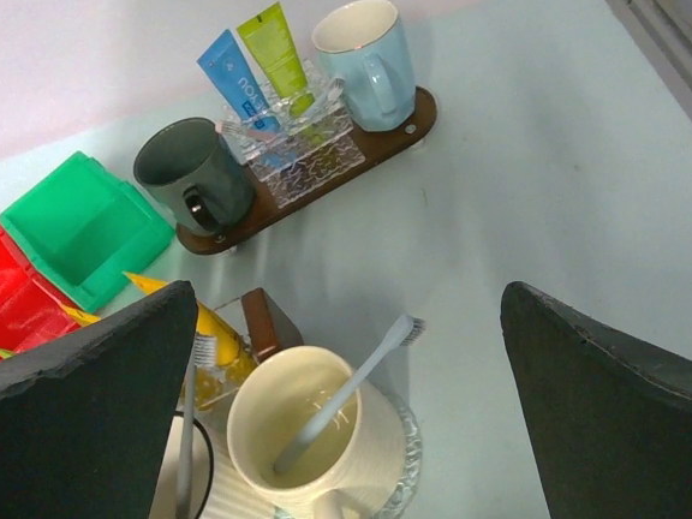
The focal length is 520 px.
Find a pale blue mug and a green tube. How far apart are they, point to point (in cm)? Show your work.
Pale blue mug: pixel (364, 48), depth ≈ 44.3 cm
Green tube: pixel (274, 43), depth ≈ 46.8 cm
Gap in the image plane ≈ 8.2 cm
Depth gap = 46.8 - 44.3 = 2.5 cm
Total distance = √(gap in the image plane² + depth gap²) = √(8.2² + 2.5²) = 8.6 cm
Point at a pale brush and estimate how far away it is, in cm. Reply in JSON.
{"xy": [371, 363], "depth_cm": 29.0}
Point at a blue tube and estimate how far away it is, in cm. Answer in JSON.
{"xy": [228, 69], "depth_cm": 45.9}
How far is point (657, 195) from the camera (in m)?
0.41
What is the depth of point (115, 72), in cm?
75.1
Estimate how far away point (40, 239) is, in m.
0.61
